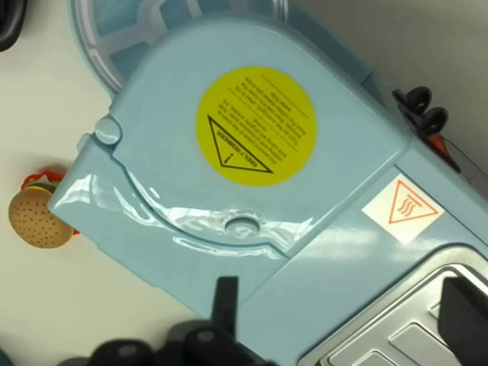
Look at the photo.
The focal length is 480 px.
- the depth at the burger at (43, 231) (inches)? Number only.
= 19.8
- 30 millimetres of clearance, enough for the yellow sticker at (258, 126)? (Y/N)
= N.
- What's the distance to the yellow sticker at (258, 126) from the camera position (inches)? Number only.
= 10.3
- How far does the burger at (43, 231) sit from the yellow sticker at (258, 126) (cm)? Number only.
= 33.0
